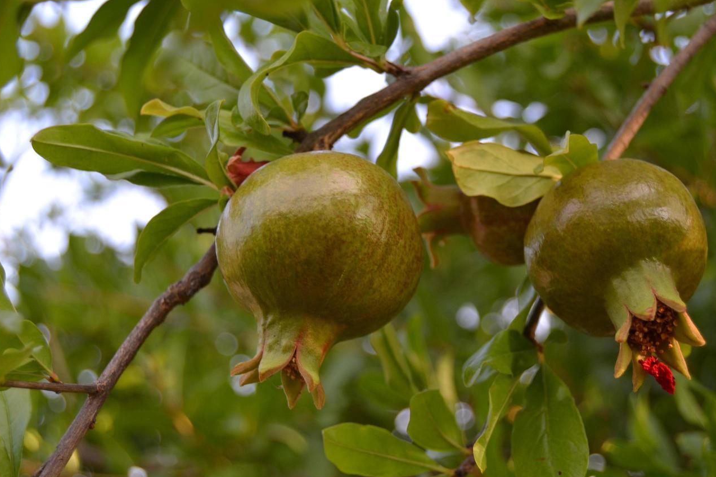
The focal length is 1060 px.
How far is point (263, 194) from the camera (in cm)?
34.0
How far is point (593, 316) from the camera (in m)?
0.361
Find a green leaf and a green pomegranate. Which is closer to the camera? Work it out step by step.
Green leaf: at (114, 154), depth ≈ 38.1 cm
Green pomegranate: at (316, 260), depth ≈ 33.2 cm
Comparison: 33.2 < 38.1
Answer: green pomegranate
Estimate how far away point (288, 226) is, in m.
0.333
